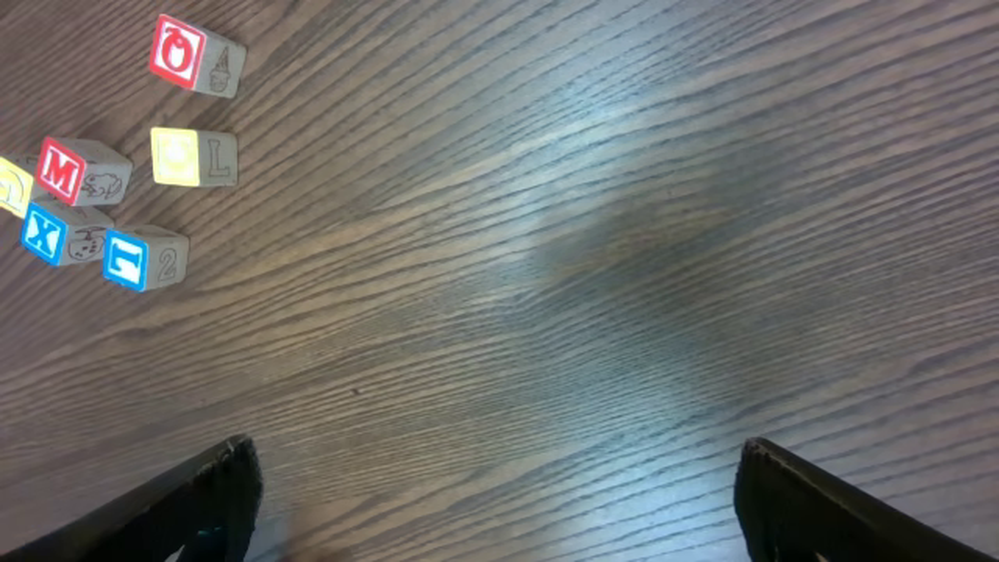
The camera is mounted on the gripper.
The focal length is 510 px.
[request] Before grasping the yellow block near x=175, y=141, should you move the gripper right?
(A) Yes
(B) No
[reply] B
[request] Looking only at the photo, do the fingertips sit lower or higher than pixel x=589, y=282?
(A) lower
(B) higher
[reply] A
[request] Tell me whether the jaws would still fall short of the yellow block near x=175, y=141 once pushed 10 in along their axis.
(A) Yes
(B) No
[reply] B
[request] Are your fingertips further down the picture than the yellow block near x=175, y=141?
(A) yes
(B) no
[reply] A
